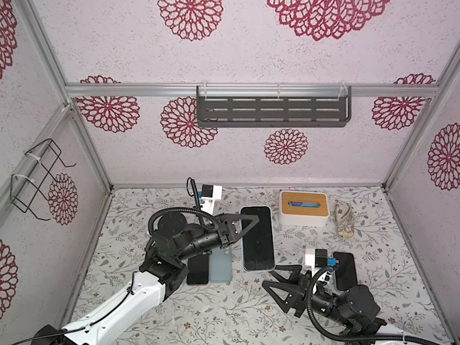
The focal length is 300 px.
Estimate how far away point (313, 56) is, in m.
0.89
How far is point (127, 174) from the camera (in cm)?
124.0
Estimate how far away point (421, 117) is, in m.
1.02
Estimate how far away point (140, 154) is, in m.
1.15
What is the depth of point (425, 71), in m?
0.92
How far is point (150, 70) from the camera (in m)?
0.91
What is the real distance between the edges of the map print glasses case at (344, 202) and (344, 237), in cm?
14.7
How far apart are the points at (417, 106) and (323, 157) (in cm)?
35.0
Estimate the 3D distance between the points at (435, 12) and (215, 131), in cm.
72.1
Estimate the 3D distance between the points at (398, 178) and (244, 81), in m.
0.75
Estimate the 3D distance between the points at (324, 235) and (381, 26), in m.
0.66
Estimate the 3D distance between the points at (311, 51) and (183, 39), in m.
0.38
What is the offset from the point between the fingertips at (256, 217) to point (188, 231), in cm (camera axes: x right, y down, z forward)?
-14.0, 2.5, -9.7
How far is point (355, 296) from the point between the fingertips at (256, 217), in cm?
26.1
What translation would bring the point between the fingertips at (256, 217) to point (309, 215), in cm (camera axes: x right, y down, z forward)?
21.6, -0.2, 38.4
